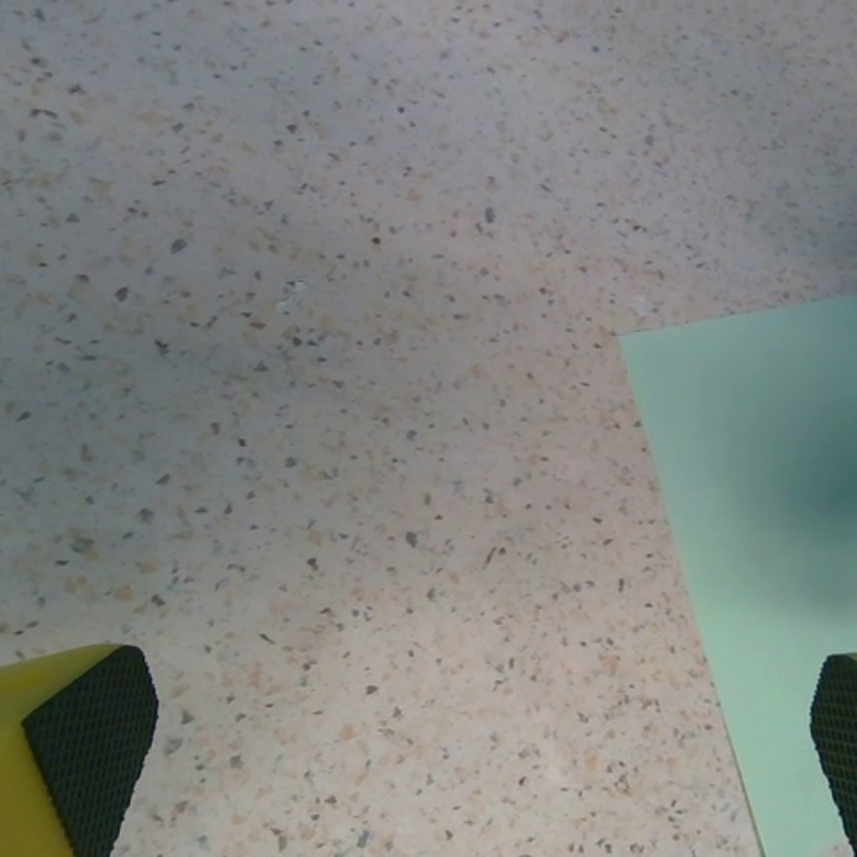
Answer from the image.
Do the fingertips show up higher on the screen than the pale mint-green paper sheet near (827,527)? no
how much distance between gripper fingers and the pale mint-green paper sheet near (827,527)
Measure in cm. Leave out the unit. 22.7
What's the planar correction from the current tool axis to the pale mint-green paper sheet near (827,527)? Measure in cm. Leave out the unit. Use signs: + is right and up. 13.6, -8.6
